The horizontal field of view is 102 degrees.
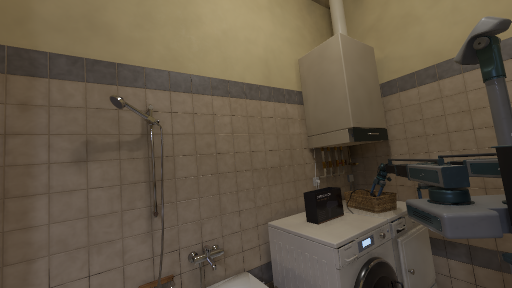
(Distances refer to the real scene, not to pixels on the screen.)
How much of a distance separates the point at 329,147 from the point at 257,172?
88.0 cm

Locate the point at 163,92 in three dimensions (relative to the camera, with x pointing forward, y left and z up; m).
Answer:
(1.404, 0.626, 0.349)

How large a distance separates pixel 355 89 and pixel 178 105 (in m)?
1.456

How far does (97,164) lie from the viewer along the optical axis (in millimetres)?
1161

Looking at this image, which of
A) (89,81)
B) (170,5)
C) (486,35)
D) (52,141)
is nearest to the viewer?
(486,35)

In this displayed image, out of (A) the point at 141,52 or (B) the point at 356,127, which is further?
(B) the point at 356,127

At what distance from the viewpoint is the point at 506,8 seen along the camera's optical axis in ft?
4.768

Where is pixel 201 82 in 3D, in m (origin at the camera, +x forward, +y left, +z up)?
(1.563, 0.411, 0.463)

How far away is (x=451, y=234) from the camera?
28.30 inches

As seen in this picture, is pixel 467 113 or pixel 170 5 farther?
pixel 467 113

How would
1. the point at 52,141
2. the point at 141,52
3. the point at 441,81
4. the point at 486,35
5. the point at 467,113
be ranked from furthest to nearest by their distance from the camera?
the point at 441,81
the point at 467,113
the point at 141,52
the point at 52,141
the point at 486,35

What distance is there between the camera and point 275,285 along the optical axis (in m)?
1.561

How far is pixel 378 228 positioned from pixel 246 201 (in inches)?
36.37

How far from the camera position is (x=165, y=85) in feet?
4.649

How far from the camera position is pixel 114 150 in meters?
1.212

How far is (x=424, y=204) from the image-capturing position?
2.863 feet

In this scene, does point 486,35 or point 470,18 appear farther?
point 470,18

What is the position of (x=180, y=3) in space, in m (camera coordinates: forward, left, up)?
(1.562, 0.568, 1.058)

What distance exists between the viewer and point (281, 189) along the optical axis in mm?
1843

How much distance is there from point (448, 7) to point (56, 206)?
3.036 metres

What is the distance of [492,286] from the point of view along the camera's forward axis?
1542 millimetres

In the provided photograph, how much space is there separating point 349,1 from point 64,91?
9.349ft

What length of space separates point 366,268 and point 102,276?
1.453m
